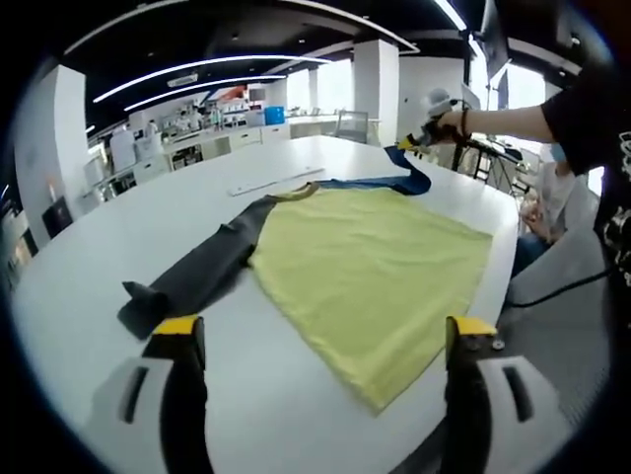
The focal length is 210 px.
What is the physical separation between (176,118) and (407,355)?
673.7 centimetres

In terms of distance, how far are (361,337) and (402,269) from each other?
12.4cm

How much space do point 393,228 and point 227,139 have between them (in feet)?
7.800

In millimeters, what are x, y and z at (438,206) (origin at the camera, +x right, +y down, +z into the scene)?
(269, -65, 432)

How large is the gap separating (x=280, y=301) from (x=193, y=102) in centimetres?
671.6

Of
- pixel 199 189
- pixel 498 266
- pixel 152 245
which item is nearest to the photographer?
pixel 498 266

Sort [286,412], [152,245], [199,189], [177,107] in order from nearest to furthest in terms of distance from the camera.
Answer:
1. [286,412]
2. [152,245]
3. [199,189]
4. [177,107]

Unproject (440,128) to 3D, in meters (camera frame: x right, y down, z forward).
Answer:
(0.269, -0.243, 0.378)

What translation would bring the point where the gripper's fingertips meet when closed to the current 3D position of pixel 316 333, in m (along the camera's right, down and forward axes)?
(-0.004, 0.054, 0.079)

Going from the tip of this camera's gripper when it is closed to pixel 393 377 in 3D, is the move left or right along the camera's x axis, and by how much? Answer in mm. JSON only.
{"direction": "right", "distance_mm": 68}

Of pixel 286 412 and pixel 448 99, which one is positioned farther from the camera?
pixel 448 99

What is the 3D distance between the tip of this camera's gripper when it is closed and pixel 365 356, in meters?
0.094

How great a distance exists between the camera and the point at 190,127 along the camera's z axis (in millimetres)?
4437

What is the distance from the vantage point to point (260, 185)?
0.549 meters

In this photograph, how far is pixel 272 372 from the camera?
164 millimetres

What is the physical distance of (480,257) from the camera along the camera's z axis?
0.281 m

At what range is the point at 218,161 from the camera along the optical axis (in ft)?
2.765

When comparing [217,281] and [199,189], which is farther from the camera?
[199,189]

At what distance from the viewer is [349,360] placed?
172mm

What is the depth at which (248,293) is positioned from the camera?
0.835 feet

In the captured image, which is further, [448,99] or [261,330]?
[448,99]

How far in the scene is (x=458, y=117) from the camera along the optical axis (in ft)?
1.066

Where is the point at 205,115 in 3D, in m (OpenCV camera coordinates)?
(-3.364, -3.416, 4.511)

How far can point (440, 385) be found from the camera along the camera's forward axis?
13.5cm

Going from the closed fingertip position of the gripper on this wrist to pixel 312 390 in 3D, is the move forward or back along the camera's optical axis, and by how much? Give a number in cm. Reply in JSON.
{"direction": "forward", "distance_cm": 2.5}

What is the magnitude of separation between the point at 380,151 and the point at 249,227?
0.738 m

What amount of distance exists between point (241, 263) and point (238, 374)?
0.175 m
